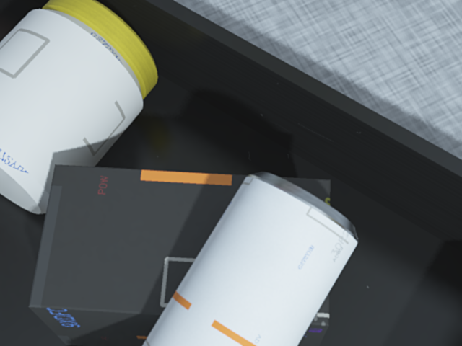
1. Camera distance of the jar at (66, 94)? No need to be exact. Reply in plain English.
364 mm from the camera.
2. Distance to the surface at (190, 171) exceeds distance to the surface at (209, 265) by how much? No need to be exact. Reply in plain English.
The gap is 144 mm.
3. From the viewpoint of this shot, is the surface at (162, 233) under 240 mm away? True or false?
False.
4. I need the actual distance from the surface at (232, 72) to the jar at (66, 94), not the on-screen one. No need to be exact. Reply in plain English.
approx 90 mm
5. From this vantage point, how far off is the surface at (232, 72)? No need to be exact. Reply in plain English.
About 398 mm.
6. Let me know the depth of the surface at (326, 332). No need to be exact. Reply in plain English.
The camera is 387 mm from the surface at (326, 332).
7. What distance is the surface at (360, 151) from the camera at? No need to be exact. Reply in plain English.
Looks like 383 mm.
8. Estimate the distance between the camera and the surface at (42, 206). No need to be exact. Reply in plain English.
Somewhere near 377 mm.
